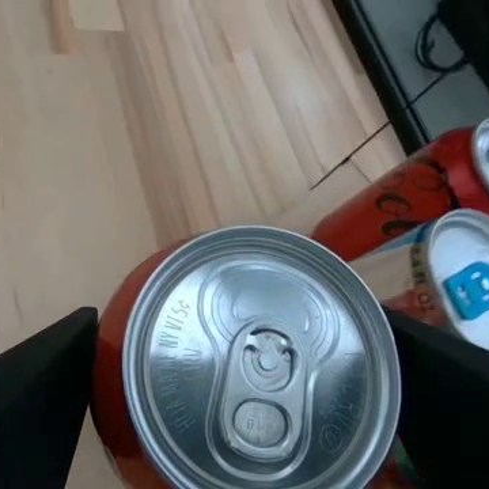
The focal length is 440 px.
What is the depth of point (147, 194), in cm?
31.7
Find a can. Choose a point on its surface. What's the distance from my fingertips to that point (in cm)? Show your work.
Where the fingertips would meet: pixel (239, 322), depth ≈ 10.9 cm
Can: pixel (246, 395), depth ≈ 7.7 cm
Forward = object depth − fingertip depth = 7.7 − 10.9 = -3.2 cm
Right of the fingertips ≈ -0.2 cm
Down from the fingertips ≈ 0.8 cm
Total distance = √(forward² + right² + down²) = √((-3.2)² + (-0.2)² + 0.8²) = 3.3 cm
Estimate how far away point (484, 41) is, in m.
1.959
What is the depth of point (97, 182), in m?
0.307
